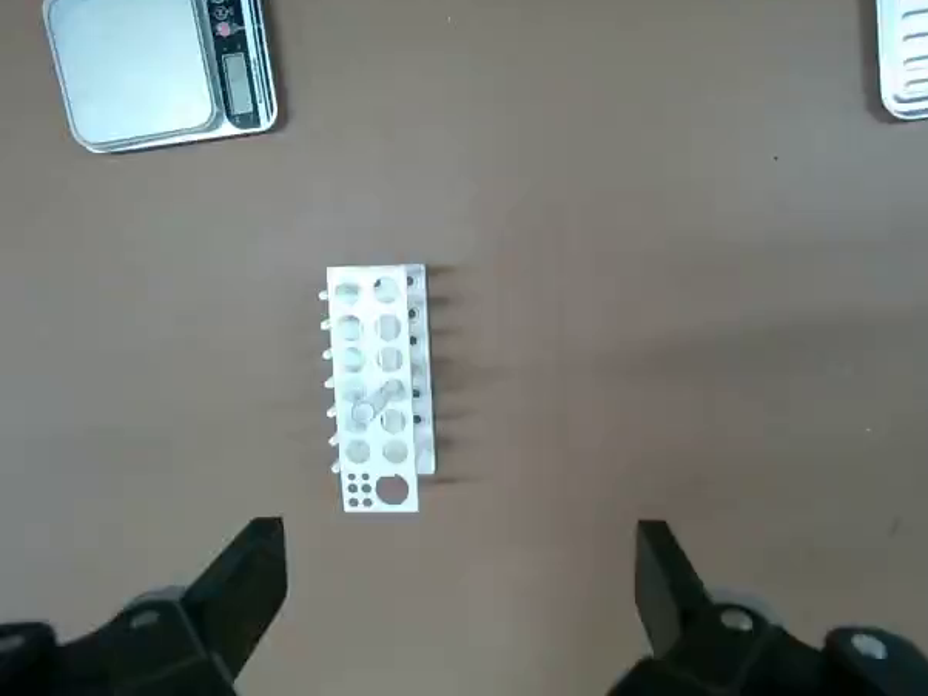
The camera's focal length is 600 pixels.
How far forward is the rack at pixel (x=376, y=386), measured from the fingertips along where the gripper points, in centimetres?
37.3 centimetres
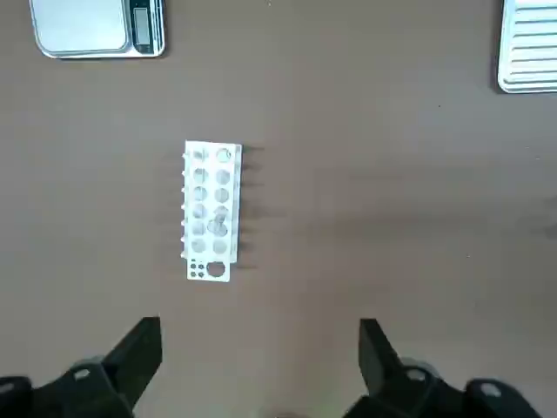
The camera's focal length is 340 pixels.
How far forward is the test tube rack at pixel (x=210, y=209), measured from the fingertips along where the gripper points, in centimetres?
38.2 centimetres
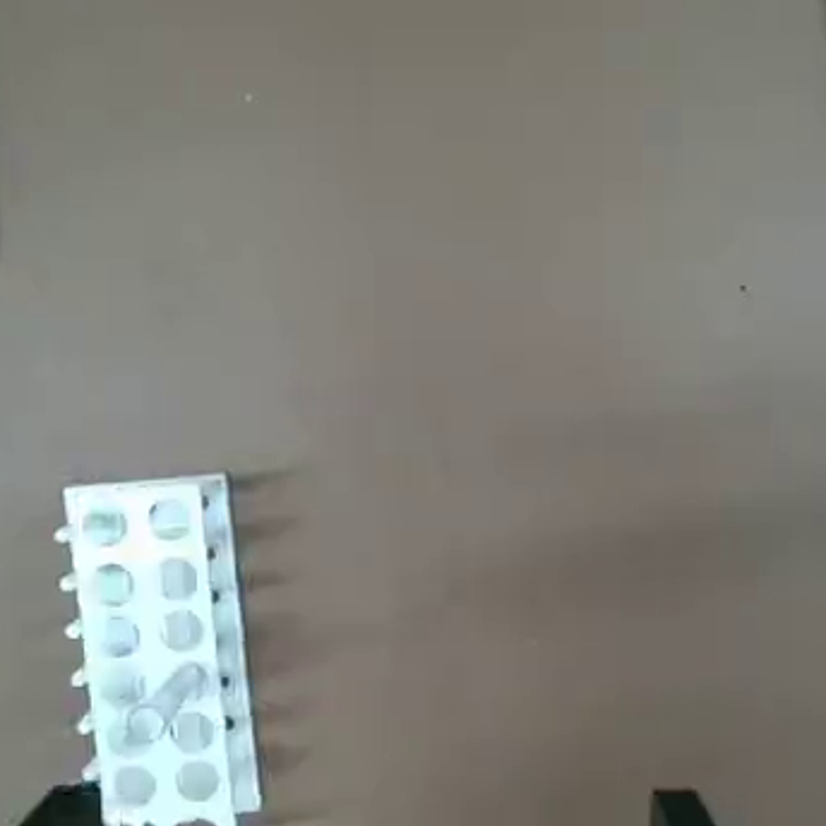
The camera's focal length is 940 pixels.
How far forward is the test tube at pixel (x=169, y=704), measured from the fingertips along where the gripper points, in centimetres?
34.3 centimetres
